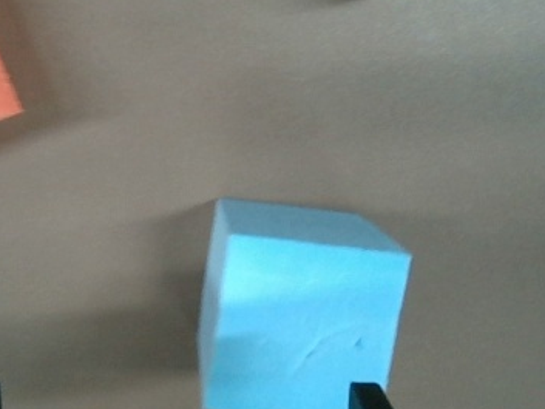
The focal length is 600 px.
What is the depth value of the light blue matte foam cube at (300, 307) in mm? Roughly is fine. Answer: 200 millimetres
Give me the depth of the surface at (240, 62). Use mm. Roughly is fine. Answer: 232 millimetres
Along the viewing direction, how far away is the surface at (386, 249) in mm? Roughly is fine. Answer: 206 millimetres
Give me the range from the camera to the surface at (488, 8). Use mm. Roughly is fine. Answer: 243 millimetres
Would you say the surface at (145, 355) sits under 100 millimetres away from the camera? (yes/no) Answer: no
